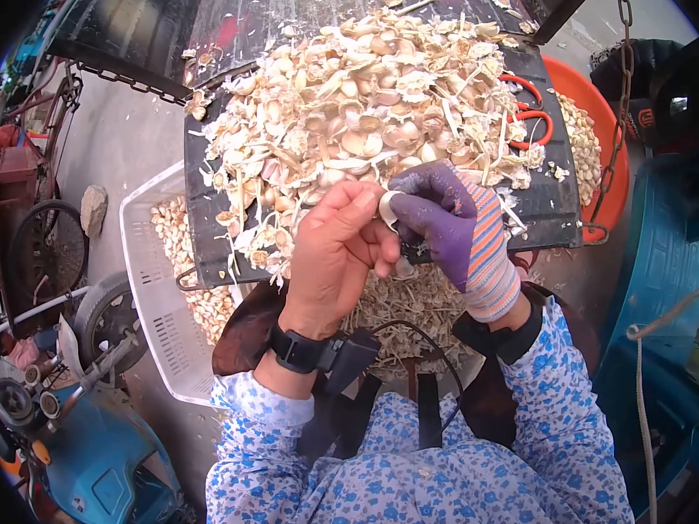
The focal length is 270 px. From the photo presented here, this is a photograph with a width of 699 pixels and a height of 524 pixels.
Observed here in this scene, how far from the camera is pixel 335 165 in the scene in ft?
0.865

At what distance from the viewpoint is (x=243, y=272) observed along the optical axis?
0.337 meters

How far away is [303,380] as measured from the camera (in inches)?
9.07

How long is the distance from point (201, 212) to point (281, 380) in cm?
25.9

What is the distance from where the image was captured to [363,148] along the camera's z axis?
25.3 centimetres

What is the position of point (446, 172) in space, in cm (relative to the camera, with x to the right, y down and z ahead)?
(6.9, -6.5, 17.8)

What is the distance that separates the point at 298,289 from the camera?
211mm

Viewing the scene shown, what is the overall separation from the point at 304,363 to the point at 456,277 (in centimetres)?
14.6

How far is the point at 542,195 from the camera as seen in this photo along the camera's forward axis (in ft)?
0.831

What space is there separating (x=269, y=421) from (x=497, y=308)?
0.224 m

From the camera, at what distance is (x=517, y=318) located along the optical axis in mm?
183

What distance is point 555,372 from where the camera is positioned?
0.583 ft

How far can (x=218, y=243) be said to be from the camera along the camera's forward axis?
333 mm

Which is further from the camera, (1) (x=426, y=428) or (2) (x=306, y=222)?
(1) (x=426, y=428)

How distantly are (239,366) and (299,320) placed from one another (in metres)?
0.124

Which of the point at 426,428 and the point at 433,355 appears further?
the point at 433,355

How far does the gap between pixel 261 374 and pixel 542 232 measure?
0.350 m

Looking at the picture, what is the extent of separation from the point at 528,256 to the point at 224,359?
701 millimetres

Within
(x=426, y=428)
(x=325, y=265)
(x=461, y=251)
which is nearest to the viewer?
(x=461, y=251)

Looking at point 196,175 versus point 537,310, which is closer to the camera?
point 537,310

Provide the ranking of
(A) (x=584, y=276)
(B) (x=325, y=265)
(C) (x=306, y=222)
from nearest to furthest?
(B) (x=325, y=265) → (C) (x=306, y=222) → (A) (x=584, y=276)

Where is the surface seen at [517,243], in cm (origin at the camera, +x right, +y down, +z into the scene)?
(19.9, -2.3, 27.3)

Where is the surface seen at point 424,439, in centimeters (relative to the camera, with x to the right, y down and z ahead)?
(10.1, 24.3, 29.9)
